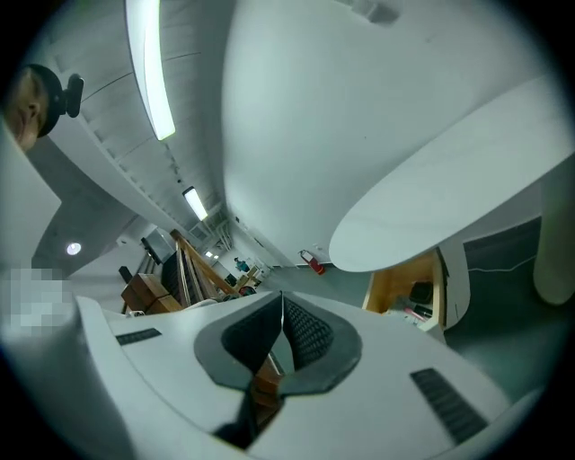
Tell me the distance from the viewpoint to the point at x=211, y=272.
2.33 metres
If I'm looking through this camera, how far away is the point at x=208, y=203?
3.23 metres
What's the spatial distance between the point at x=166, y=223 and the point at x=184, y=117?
1.83 metres
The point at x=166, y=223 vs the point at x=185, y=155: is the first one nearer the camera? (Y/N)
N
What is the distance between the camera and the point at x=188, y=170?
1.89 metres
